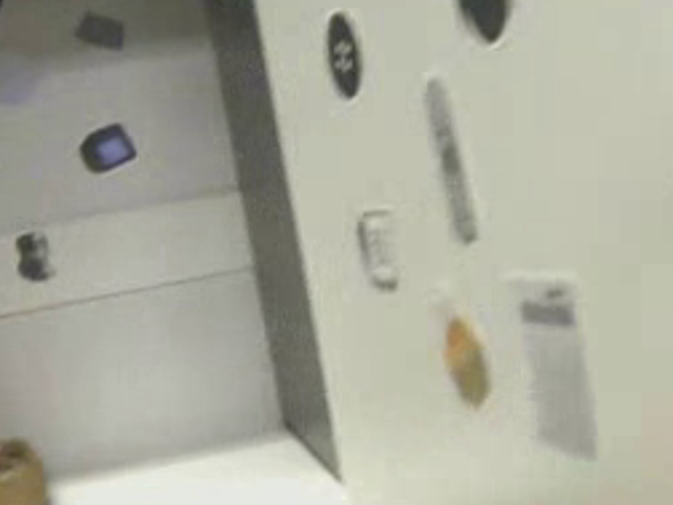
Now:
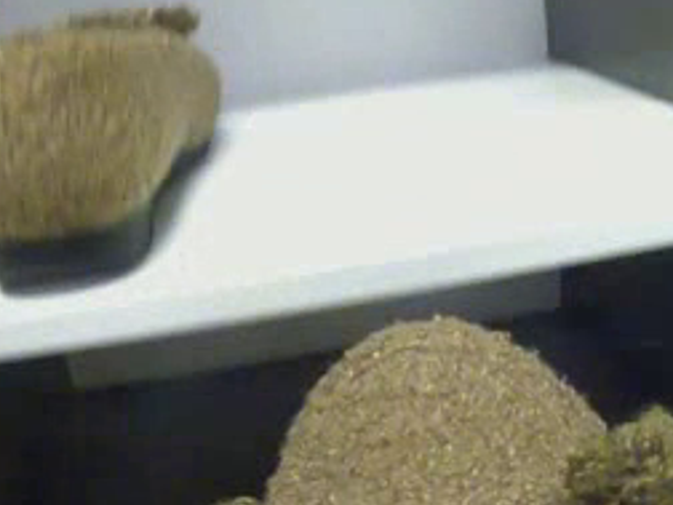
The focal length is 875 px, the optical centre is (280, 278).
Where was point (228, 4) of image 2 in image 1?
[52, 412]
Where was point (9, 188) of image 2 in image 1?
out of view
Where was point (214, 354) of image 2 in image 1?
out of view
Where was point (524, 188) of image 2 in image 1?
out of view
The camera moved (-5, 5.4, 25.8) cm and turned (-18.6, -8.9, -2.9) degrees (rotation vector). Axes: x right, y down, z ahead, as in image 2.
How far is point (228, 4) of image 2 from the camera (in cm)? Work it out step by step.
Match in image 1: (52, 412)
Lens distortion: too large to triangulate
Depth ≈ 48.4 cm
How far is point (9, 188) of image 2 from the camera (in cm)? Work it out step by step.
Match in image 1: out of view, so can't triangulate
Depth ≈ 24.0 cm
